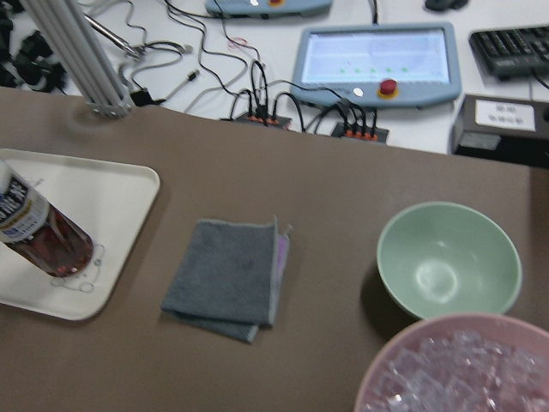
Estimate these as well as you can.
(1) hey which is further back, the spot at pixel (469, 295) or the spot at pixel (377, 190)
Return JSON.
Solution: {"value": "spot at pixel (377, 190)"}
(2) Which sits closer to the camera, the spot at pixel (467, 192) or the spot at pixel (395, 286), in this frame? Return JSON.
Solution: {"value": "spot at pixel (395, 286)"}
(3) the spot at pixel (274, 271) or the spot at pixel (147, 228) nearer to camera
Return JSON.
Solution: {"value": "spot at pixel (274, 271)"}
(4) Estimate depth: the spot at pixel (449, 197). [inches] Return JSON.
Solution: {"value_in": 19.7}
